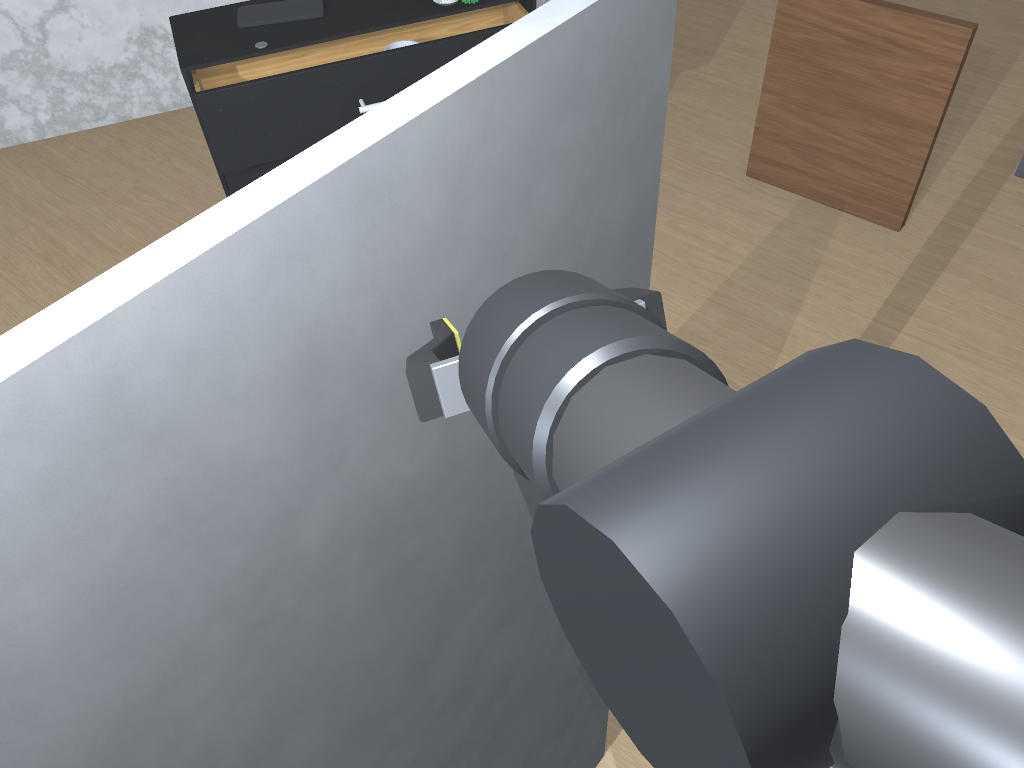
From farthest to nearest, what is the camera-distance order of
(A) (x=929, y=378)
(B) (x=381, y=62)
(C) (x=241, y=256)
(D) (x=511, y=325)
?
(B) (x=381, y=62) → (C) (x=241, y=256) → (D) (x=511, y=325) → (A) (x=929, y=378)

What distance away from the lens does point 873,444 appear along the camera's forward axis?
162mm

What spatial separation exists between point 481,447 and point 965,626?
1.371 feet

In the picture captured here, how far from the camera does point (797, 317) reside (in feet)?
6.943

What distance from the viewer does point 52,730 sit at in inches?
13.82

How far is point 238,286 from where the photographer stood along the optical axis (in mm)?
321

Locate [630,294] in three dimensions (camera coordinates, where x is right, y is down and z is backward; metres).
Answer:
(0.049, -0.037, -0.347)

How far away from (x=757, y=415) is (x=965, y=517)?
0.042 meters

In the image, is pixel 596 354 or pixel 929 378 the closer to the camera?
pixel 929 378

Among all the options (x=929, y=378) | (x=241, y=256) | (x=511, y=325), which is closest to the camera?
(x=929, y=378)

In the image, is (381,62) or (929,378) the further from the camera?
(381,62)

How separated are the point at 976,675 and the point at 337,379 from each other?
0.308 metres

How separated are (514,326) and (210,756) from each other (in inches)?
12.91

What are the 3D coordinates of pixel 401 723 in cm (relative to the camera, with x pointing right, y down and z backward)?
(-8.5, 26.3, -65.0)

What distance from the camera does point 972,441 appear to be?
16.4cm

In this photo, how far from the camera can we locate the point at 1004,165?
8.201 feet

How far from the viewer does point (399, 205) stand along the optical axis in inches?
14.70

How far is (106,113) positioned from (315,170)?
9.807ft

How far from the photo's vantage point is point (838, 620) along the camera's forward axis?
14.6 cm

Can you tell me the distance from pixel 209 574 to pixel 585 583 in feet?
0.869

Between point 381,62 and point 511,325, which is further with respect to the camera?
point 381,62

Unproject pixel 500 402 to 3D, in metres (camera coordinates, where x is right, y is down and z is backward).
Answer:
(-0.004, 0.006, -0.275)

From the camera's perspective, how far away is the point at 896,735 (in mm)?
139
